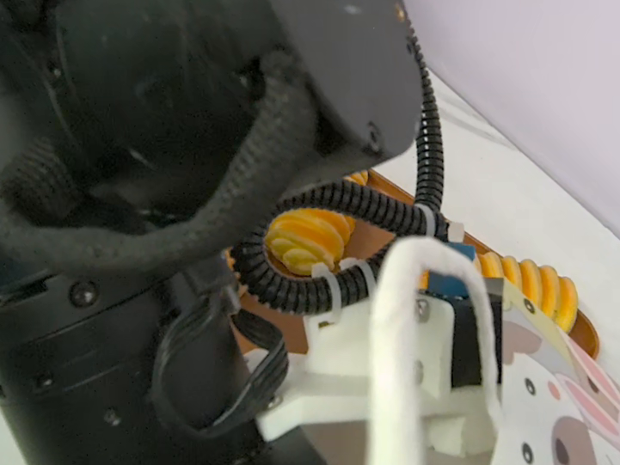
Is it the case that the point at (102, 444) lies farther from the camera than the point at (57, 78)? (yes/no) yes
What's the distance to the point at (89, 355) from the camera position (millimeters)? approx. 131 millimeters
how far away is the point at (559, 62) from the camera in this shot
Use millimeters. approx. 618 millimeters
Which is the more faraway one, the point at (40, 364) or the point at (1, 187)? the point at (40, 364)
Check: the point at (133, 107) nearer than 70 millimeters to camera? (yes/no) no
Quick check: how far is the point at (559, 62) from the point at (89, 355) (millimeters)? approx. 622 millimeters
